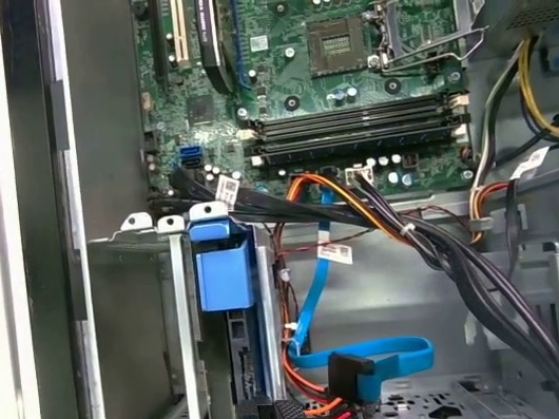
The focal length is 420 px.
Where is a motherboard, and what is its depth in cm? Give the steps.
Location: (265, 92)
Endpoints: (142, 99), (467, 94)
Size in the image = sqrt((467 - 142)^2 + (99 - 94)^2) = 325 px
Actual size: about 24.4 cm
Depth = focal length * actual size / size in the image = 420 * 24.4 / 325 = 31.5 cm
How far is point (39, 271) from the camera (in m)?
0.18
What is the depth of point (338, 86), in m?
0.32
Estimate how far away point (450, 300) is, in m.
0.32
